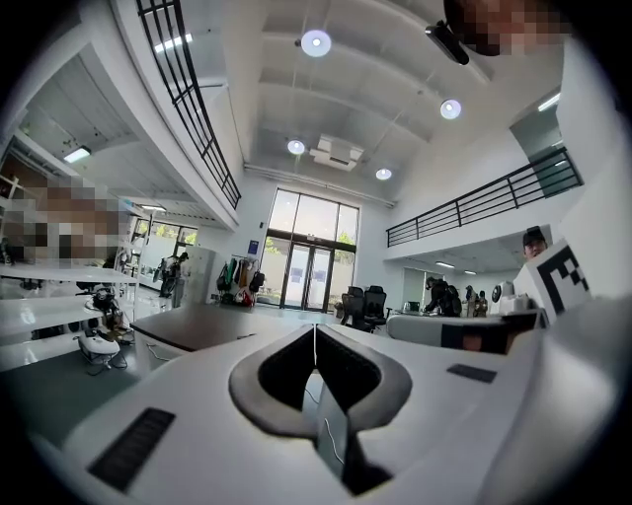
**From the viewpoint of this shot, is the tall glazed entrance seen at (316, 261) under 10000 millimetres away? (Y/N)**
Y.

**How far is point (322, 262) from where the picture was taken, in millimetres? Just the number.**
5733

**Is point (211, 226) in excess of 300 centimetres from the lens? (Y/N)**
Y.

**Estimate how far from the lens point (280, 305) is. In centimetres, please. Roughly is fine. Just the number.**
512

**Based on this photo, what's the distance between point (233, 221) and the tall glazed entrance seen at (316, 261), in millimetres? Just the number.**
3282

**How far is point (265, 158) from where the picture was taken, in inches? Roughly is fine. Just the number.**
204

